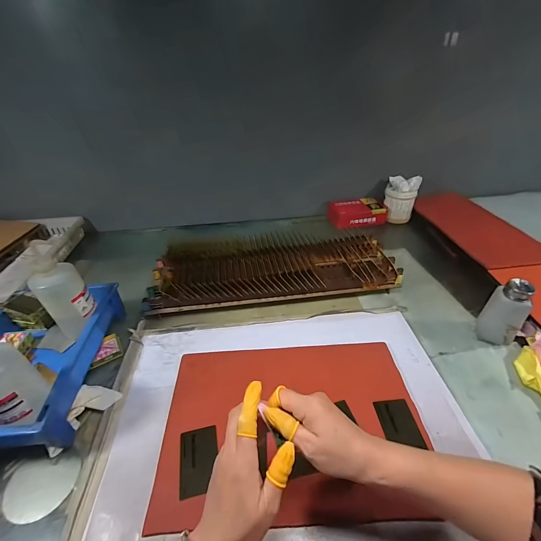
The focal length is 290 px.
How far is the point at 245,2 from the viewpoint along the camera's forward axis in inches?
45.88

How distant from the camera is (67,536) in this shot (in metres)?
0.35

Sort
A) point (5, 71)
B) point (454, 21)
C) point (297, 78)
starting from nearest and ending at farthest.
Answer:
point (5, 71)
point (454, 21)
point (297, 78)

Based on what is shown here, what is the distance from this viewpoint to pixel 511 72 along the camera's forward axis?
96.3 centimetres

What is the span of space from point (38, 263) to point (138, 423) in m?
0.31

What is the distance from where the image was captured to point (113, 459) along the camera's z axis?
1.379 feet

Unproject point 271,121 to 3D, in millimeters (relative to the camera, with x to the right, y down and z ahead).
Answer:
(4, -700, 1371)

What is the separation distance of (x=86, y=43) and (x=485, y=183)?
154.3 centimetres

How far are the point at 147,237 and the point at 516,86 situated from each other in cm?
135.9

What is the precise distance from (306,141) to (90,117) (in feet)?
2.96

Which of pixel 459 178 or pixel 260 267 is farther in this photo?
pixel 459 178

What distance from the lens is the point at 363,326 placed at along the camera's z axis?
600mm

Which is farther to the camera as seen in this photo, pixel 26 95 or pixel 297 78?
pixel 297 78

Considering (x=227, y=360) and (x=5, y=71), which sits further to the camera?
(x=5, y=71)

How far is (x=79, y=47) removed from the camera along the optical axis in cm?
93.1

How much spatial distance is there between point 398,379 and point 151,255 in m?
0.90

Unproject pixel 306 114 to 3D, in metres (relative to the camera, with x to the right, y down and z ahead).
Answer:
(0.166, -0.732, 1.365)

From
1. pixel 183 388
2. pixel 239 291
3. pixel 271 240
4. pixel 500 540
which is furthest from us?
pixel 271 240

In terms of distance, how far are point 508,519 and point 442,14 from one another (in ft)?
4.56

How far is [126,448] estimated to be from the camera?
0.43 meters

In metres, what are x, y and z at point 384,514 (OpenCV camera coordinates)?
(0.138, 0.297, 0.353)

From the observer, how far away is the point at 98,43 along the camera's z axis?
0.98 metres

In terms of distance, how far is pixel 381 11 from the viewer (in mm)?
1102
